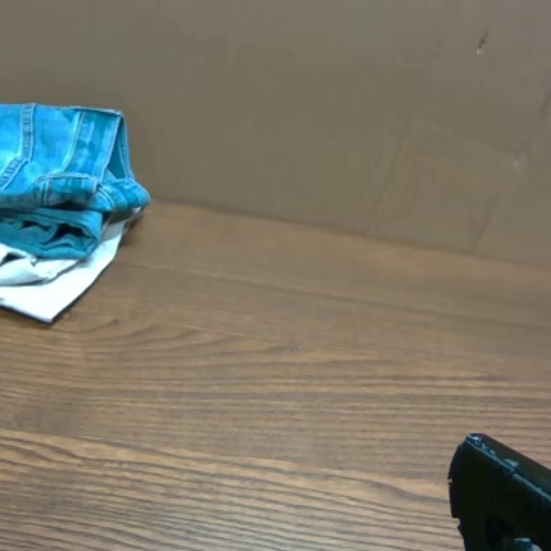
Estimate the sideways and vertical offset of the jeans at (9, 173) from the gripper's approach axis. Left by 177 mm / down by 33 mm
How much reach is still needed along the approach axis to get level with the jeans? 342 mm
